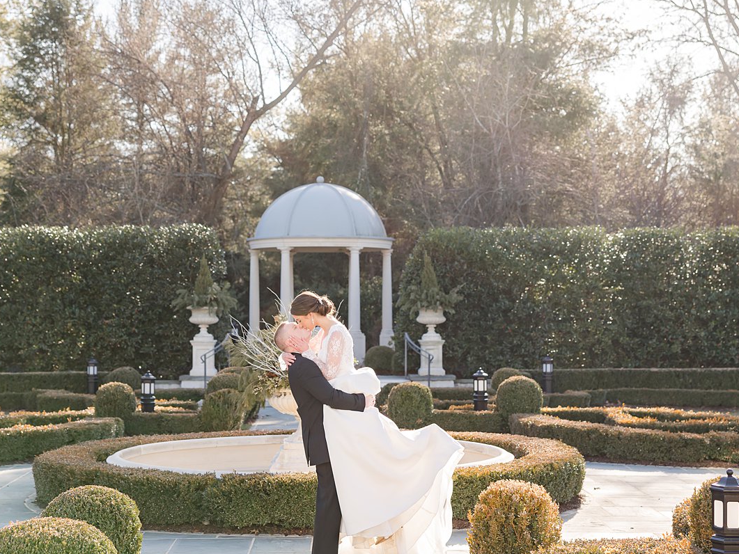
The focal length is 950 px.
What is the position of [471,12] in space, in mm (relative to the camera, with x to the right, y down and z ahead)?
(3523, -9138, 32659)

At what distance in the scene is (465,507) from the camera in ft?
27.7

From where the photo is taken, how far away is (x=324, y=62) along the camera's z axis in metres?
34.0

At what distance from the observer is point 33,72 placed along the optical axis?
32.6m

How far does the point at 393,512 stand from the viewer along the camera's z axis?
20.3 ft

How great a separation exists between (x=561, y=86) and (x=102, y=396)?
21.0 metres

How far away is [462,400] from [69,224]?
734 inches

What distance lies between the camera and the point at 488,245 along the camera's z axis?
73.1 ft

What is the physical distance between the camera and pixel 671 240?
72.4 feet

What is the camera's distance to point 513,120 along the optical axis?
30299 millimetres

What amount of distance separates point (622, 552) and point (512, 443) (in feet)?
15.1

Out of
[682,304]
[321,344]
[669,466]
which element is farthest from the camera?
[682,304]

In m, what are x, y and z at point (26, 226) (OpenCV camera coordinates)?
(-8.18, -1.20, 22.21)

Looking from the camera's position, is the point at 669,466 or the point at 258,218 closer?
the point at 669,466

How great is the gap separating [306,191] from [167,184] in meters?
9.25

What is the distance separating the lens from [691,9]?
98.1ft

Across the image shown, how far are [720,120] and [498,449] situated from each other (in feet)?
83.3

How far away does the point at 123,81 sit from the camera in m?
31.9

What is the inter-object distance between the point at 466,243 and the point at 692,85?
14.1 m

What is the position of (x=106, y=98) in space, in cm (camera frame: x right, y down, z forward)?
(-906, -617, 3224)

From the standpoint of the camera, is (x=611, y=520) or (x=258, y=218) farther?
(x=258, y=218)

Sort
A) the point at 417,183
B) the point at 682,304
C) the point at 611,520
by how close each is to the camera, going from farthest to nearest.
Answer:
the point at 417,183 → the point at 682,304 → the point at 611,520

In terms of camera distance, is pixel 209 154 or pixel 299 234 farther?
pixel 209 154
